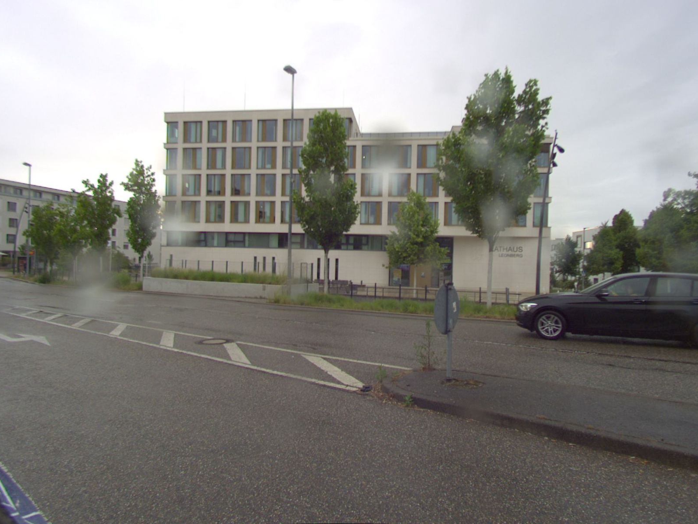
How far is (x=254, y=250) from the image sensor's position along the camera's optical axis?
53.4 m

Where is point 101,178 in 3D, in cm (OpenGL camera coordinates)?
(-1673, 547, -2915)

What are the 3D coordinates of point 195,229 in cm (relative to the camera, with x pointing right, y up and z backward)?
(-1922, 396, -5421)

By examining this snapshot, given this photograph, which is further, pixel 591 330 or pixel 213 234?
pixel 213 234

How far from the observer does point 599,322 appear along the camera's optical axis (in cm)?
863

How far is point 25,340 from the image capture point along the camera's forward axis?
8.98 m

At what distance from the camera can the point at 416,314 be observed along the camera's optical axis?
1438cm

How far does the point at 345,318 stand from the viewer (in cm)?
1315

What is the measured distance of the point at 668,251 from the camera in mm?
33331

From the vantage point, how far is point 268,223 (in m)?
53.4

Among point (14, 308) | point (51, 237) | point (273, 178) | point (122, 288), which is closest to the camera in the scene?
point (14, 308)

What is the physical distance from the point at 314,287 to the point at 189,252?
123 ft

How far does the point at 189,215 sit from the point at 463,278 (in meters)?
36.9

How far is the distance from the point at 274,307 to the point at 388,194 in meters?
36.4

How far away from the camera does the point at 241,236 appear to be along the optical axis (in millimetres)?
54018

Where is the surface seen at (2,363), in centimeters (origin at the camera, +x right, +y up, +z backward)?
(-550, -156, -681)

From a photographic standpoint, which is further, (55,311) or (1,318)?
(55,311)

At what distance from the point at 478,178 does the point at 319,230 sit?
6779mm

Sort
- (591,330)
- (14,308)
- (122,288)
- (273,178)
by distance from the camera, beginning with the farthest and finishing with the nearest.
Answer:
(273,178) → (122,288) → (14,308) → (591,330)

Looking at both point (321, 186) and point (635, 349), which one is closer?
point (635, 349)

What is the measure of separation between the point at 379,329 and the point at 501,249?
4336cm

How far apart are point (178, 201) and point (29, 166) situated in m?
18.2

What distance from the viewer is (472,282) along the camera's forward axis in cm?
5157
